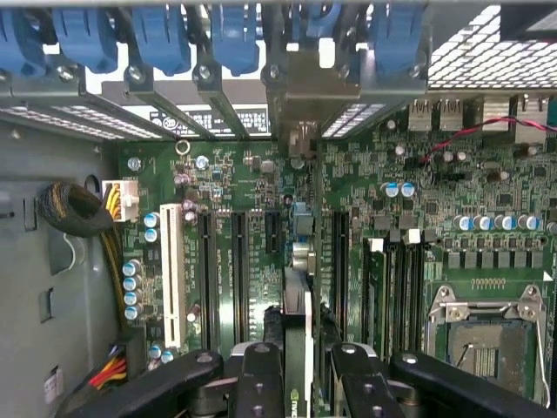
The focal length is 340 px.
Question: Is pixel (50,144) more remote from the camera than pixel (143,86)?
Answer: Yes

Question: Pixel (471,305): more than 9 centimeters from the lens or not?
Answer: Yes

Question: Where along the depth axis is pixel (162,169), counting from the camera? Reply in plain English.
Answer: 20.9 centimeters from the camera.

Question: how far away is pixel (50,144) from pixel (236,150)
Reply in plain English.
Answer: I'd say 9.5 centimeters.

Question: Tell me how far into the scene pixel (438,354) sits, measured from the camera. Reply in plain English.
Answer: 21.7 centimeters, roughly.

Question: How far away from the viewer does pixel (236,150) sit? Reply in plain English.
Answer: That's 20.8 centimeters.

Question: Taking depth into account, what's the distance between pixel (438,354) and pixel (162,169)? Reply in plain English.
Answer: The distance is about 20.9 centimeters.

